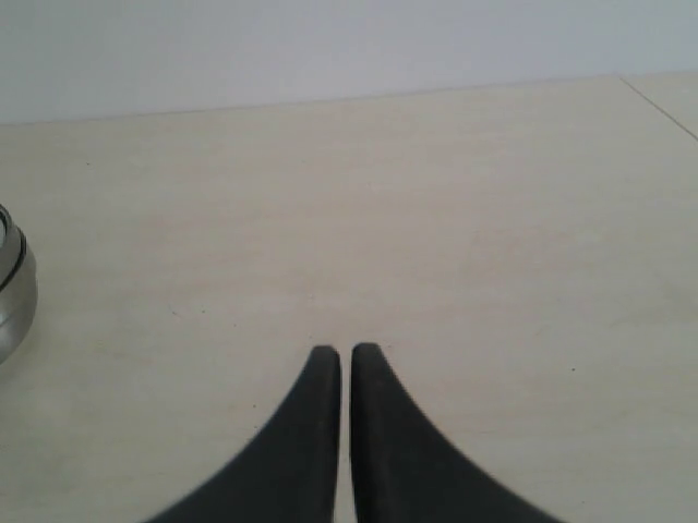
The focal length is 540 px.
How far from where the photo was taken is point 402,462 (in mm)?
72

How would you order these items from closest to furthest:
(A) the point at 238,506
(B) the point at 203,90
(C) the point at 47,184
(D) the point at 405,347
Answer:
(A) the point at 238,506, (D) the point at 405,347, (C) the point at 47,184, (B) the point at 203,90

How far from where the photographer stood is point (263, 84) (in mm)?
647

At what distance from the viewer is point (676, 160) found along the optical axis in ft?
1.656

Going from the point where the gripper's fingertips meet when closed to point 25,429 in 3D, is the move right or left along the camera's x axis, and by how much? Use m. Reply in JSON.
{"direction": "left", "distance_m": 0.180}

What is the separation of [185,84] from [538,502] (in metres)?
0.566

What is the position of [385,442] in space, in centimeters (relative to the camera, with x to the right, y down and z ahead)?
(0.5, 2.9, 7.7)

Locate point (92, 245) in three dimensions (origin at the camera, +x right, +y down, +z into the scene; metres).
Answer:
(-0.208, 0.005, 0.442)

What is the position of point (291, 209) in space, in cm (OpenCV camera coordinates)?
(-4.9, -2.6, 47.1)

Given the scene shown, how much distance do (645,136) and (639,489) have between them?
39.9 cm

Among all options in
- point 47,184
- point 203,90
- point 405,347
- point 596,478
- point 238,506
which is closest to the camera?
point 238,506

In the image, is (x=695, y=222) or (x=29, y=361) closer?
(x=29, y=361)

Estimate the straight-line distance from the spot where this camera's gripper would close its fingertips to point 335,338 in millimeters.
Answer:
228

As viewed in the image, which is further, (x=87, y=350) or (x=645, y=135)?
(x=645, y=135)

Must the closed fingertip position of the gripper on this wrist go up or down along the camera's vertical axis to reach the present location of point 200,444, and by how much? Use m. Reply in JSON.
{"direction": "down", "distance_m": 0.078}

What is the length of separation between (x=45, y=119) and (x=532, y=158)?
56.1 cm

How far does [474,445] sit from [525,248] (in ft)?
0.582

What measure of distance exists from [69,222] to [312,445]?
463 millimetres

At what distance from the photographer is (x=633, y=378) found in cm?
31.1

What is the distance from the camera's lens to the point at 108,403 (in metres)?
0.315

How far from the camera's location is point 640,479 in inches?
10.33

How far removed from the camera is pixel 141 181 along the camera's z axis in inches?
20.68

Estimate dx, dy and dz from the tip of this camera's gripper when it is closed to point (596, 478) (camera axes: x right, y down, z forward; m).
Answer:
(0.122, 0.085, 0.144)

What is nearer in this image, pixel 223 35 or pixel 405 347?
pixel 405 347

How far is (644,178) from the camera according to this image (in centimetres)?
48.5

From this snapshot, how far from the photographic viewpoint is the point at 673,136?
545 mm

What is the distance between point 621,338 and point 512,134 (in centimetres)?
28.8
